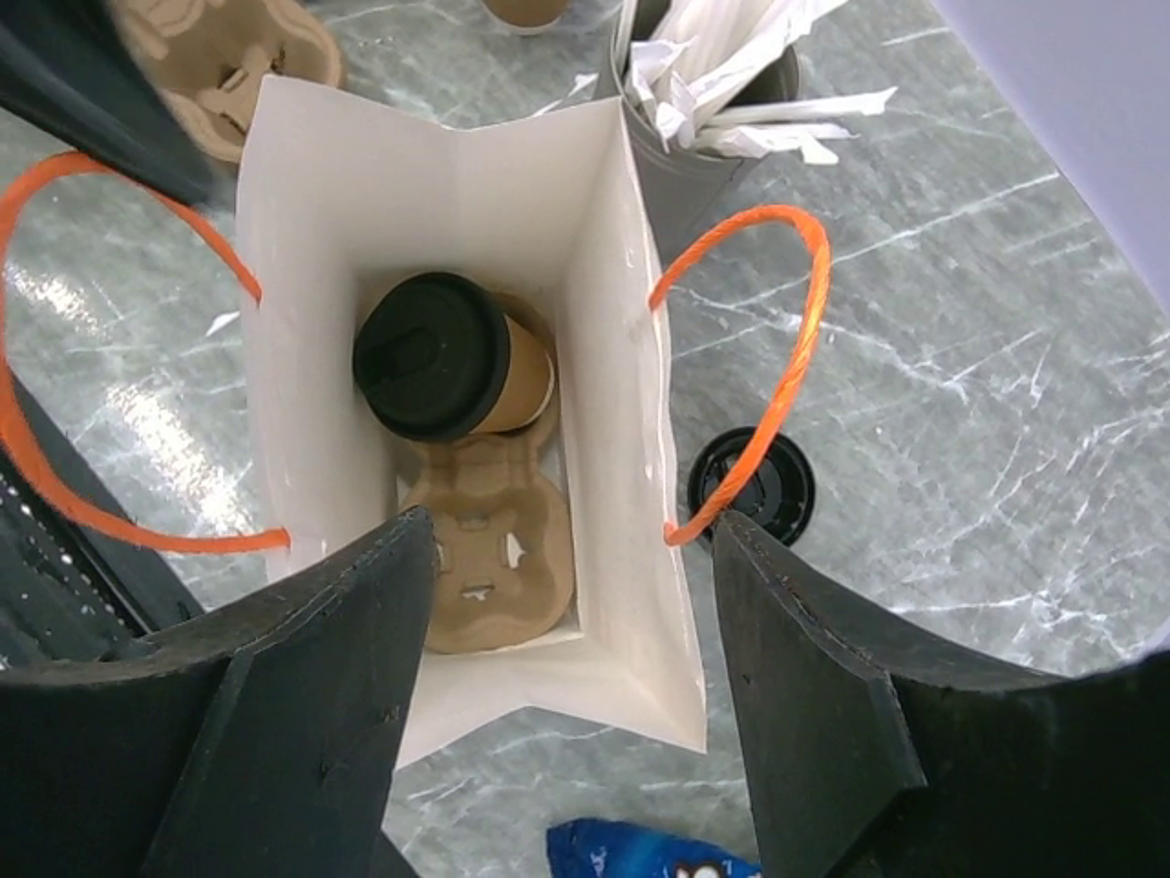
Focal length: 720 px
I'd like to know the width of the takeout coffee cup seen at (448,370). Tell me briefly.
Maybe 10.2 centimetres.
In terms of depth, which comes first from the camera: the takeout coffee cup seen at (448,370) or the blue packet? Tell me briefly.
The takeout coffee cup, by the look of it.
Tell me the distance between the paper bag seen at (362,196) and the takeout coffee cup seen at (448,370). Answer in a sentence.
I get 10.7 centimetres.
